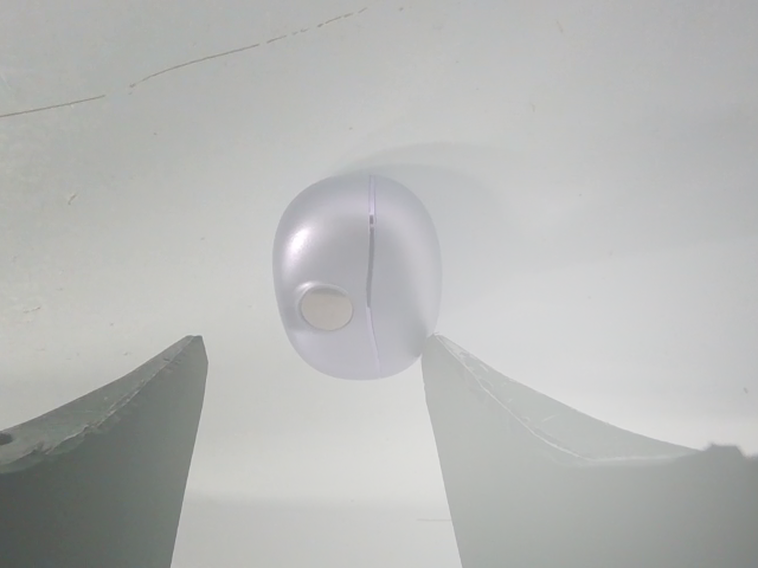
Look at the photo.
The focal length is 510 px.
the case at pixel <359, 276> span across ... 1.8 inches
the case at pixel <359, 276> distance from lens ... 5.3 inches
